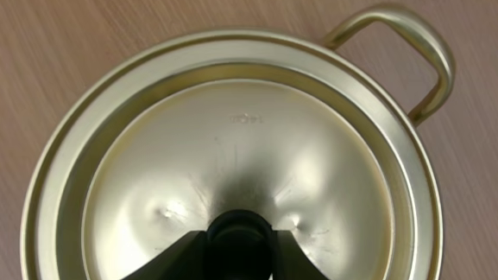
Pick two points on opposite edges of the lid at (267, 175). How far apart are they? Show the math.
Physical size: about 16.4 cm
Edges: (37, 168), (434, 181)
Apparent size = sqrt((434 - 37)^2 + (181 - 168)^2) = 397 px
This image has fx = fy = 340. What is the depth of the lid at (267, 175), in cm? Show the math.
Distance from the camera = focal length * physical size / apparent size = 340 * 16.4 / 397 = 14.0 cm
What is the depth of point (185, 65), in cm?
13.8
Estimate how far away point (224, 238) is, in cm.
11.6
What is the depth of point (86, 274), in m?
0.14
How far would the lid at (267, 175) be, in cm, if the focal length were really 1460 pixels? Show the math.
Distance from the camera = focal length * physical size / apparent size = 1460 * 16.4 / 397 = 60.3 cm
